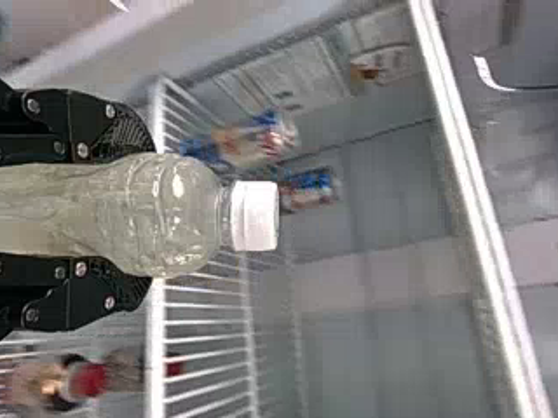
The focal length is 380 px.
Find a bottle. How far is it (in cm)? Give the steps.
Pixel: (143, 211)
Opposite edges: (119, 161), (119, 267)
Size in pixels = 267 - 161 = 106 px
Physical size ≈ 4.1 cm
Distance = focal length × physical size / size in pixels = 380 × 4.1 / 106 = 14.7 cm
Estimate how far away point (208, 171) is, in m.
0.159
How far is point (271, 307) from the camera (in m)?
0.654
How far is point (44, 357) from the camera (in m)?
0.462
